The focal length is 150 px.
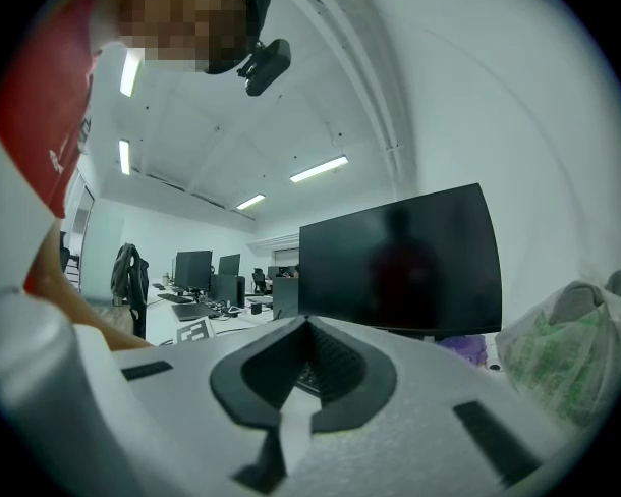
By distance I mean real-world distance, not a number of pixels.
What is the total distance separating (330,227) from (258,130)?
2705 millimetres

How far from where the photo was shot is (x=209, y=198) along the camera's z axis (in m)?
4.17

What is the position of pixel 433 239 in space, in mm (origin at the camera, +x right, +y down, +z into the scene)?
(326, -21, 348)

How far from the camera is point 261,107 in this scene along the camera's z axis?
1.65m

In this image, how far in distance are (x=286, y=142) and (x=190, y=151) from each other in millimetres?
2079

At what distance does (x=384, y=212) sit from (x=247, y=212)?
5595 millimetres

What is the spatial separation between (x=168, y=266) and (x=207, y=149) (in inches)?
122.85

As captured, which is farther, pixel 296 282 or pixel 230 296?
pixel 230 296

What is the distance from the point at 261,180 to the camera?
361.5 cm

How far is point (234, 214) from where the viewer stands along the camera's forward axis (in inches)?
195.65

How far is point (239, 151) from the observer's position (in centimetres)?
258.8

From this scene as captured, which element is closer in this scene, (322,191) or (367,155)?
(367,155)

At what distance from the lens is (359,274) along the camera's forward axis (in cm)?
46.5

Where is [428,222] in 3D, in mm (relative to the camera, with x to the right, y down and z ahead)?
(320, -68, 358)

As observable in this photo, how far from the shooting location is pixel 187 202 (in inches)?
145.17

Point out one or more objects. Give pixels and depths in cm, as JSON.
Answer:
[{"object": "monitor", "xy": [401, 259], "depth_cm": 39.6}]

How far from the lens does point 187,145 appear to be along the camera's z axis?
220.7 cm

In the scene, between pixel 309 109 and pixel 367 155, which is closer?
pixel 309 109
